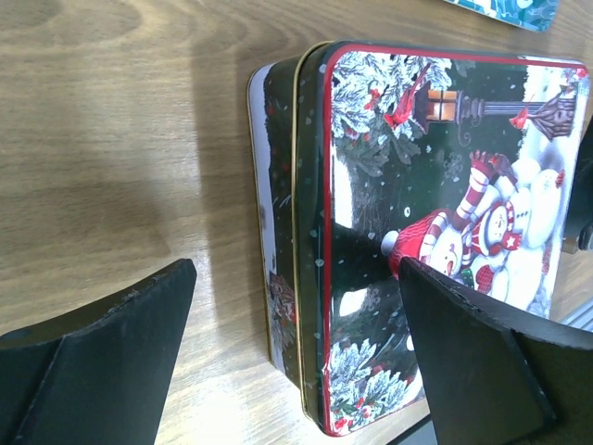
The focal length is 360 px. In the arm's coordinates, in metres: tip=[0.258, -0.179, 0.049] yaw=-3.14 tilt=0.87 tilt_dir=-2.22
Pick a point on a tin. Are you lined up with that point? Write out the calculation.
Tin: pixel (396, 152)
Spot straight below the gripper: (295, 268)
Gap right in the picture ≈ 0.022 m
Gap up in the picture ≈ 0.047 m
Picture right, in the arm's axes = (cos(yaw), sin(yaw)) = (cos(-3.14), sin(-3.14)) = (-1.000, -0.002)
Picture up, in the arm's axes = (-sin(yaw), cos(yaw)) = (0.002, -1.000)
Move = gap right · picture right + gap up · picture up = 0.022 · (-1.000, -0.002) + 0.047 · (0.002, -1.000) = (-0.022, -0.047) m
New position = tip + move = (0.258, -0.179) + (-0.022, -0.047) = (0.236, -0.226) m
Distance to move = √((-0.022)² + (-0.047)²) = 0.052 m
Lined up (within 0.02 m)? 0.052 ≥ 0.02, so no
